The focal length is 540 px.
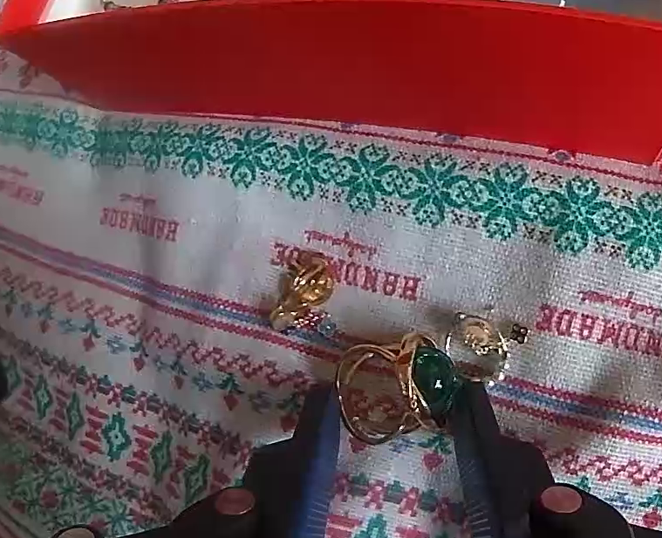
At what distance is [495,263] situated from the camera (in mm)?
120

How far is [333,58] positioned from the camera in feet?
0.336

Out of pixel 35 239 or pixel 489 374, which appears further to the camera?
pixel 35 239

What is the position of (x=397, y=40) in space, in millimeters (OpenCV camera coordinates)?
(11, -41, 90)

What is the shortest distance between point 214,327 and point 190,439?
32 millimetres

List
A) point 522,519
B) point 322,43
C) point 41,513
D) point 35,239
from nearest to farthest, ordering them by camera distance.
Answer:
1. point 522,519
2. point 322,43
3. point 41,513
4. point 35,239

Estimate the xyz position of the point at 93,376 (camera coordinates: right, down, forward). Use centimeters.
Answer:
(-7.4, 3.3, 15.3)

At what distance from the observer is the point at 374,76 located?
0.349 feet

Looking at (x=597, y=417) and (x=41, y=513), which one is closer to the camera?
(x=597, y=417)

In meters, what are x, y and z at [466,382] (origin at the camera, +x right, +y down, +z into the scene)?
(0.029, 0.025, 0.113)

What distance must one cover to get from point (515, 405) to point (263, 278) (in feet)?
0.230

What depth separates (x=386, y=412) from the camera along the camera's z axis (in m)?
0.122

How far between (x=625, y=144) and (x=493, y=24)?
1.88 inches

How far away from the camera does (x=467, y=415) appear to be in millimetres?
104

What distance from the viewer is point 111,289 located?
15.8 centimetres

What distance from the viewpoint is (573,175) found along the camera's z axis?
0.113 metres

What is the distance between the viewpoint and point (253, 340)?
137 millimetres

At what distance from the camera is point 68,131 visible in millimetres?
172

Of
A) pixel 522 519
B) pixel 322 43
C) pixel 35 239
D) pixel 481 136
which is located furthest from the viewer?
pixel 35 239

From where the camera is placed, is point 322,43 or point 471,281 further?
point 471,281

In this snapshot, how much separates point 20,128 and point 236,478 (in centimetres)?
15.0

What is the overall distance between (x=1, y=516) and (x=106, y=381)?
7.5cm

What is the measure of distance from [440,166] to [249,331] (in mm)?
63
